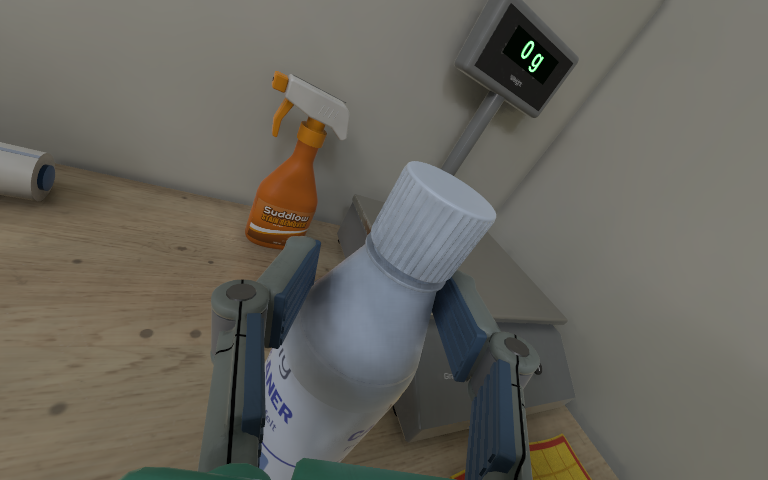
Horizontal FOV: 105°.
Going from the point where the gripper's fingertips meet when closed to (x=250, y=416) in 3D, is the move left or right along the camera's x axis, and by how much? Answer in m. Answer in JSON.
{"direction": "left", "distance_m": 0.023}

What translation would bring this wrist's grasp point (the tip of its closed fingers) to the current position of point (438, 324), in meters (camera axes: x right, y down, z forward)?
(0.025, 0.015, 0.001)

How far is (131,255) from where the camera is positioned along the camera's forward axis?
12.69 inches

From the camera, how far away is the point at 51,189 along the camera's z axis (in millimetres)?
339

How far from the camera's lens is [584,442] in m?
0.426

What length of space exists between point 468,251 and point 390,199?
33 mm

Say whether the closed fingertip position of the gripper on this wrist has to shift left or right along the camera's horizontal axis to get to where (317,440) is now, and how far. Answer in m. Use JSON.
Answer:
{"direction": "left", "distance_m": 0.027}

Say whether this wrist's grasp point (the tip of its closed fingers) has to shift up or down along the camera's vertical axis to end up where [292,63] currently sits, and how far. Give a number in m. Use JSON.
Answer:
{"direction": "up", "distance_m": 0.249}

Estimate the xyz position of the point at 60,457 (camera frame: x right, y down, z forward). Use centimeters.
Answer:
(-20.6, 13.9, 19.1)

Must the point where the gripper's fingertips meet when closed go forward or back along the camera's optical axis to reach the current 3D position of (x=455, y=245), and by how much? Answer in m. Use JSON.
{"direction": "back", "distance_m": 0.027}

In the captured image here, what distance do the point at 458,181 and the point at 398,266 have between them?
0.140ft

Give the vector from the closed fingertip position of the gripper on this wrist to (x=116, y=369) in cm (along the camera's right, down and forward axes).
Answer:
(-21.2, 8.3, 11.4)

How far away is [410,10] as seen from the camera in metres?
0.391

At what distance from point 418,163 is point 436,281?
44 mm

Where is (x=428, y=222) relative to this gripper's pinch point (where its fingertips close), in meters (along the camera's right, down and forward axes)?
(0.017, -0.026, -0.030)

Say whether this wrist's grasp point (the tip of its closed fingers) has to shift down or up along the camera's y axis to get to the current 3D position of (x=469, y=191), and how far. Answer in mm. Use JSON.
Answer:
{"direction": "up", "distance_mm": 39}

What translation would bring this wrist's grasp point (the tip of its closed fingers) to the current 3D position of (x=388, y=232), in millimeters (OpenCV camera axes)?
(4, -23, -22)

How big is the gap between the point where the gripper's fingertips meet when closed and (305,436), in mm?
75

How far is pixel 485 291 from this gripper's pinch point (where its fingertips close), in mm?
323

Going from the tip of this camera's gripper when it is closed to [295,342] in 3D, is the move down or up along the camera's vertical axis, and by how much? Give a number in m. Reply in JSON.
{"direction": "down", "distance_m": 0.022}
